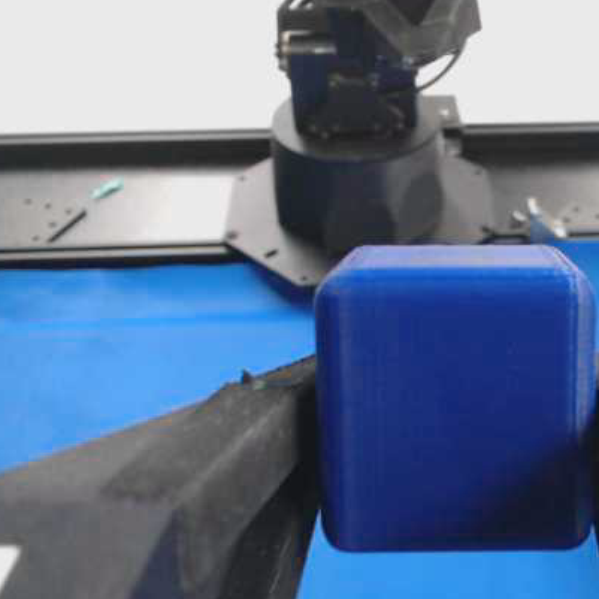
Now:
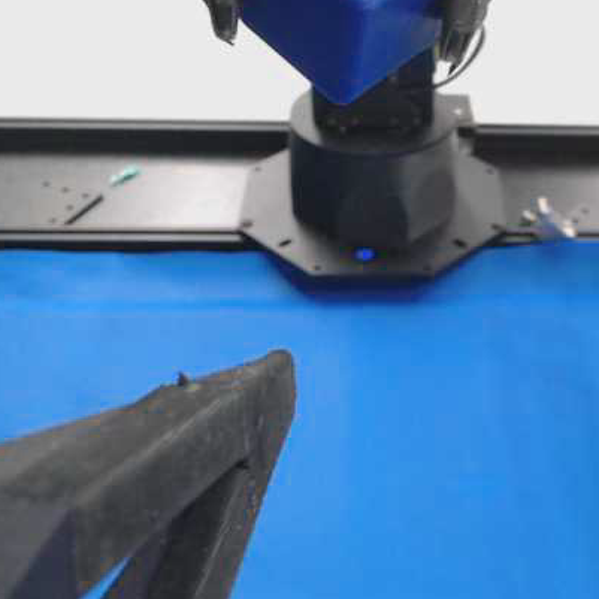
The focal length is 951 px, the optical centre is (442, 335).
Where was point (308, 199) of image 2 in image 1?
[293, 208]
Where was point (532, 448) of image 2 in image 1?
hidden
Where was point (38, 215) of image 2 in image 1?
[19, 234]
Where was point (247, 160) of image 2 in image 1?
[230, 170]
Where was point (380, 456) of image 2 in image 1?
hidden
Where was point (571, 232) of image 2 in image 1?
[562, 232]
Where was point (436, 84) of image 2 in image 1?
[420, 86]
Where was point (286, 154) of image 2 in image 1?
[269, 163]
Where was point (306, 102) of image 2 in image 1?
[287, 110]
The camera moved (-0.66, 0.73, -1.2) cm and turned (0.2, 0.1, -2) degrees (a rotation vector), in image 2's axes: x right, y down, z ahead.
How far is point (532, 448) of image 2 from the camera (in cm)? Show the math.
Same point in image 1: hidden, so can't triangulate
Depth ≈ 58.1 cm
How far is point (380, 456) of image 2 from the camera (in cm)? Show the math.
Same point in image 1: hidden, so can't triangulate
Depth ≈ 57.1 cm
